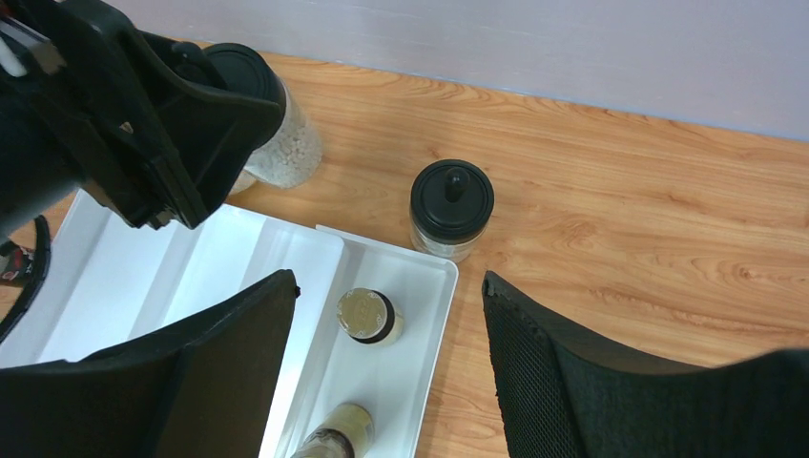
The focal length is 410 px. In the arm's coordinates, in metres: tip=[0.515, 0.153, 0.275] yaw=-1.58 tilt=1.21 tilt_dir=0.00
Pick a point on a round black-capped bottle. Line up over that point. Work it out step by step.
Round black-capped bottle: at (450, 193)
Spot straight below the gripper: (401, 331)
Offset right in the image ~ 0.036 m
Offset up in the image ~ 0.084 m
Image right, in the arm's axes = (cos(yaw), sin(yaw)) = (cos(-1.58), sin(-1.58)) = (-0.009, -1.000)
Image up, in the arm's axes = (-sin(yaw), cos(yaw)) = (1.000, -0.009)
Move = offset right * image right + offset up * image up = 0.036 * (-0.009, -1.000) + 0.084 * (1.000, -0.009) = (0.084, -0.037) m
Goal = tip + move = (0.515, 0.153) + (0.084, -0.037) = (0.599, 0.116) m
Length of the move = sqrt(0.084**2 + (-0.037)**2) = 0.092 m
Lined up to begin with (within 0.02 m)? 0.092 >= 0.02, so no
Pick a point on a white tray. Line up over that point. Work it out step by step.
White tray: at (378, 377)
Spot straight below the gripper: (401, 331)
Offset right in the image ~ -0.024 m
Offset up in the image ~ -0.036 m
Image right, in the arm's axes = (cos(yaw), sin(yaw)) = (cos(-1.58), sin(-1.58)) = (-0.009, -1.000)
Image up, in the arm's axes = (-sin(yaw), cos(yaw)) = (1.000, -0.009)
Move = offset right * image right + offset up * image up = -0.024 * (-0.009, -1.000) + (-0.036) * (1.000, -0.009) = (-0.036, 0.024) m
Goal = tip + move = (0.515, 0.153) + (-0.036, 0.024) = (0.479, 0.177) m
Length of the move = sqrt((-0.036)**2 + 0.024**2) = 0.043 m
Lined up to begin with (within 0.02 m)? 0.043 >= 0.02, so no
